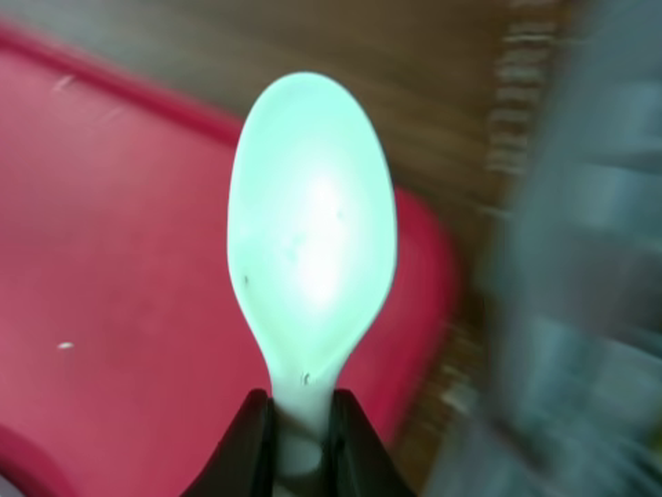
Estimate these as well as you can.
- farther object (pixel (163, 220) | pixel (630, 50)): Pixel (163, 220)
- more remote of pixel (556, 410) and pixel (170, 47): Pixel (170, 47)
- measured depth of pixel (179, 416): 24cm
- pixel (600, 260) distance from lens: 16cm
- pixel (28, 42) camera depth: 22cm
- pixel (179, 416)–pixel (170, 47) distance: 20cm
- 3D dist pixel (28, 42) to pixel (556, 410): 29cm
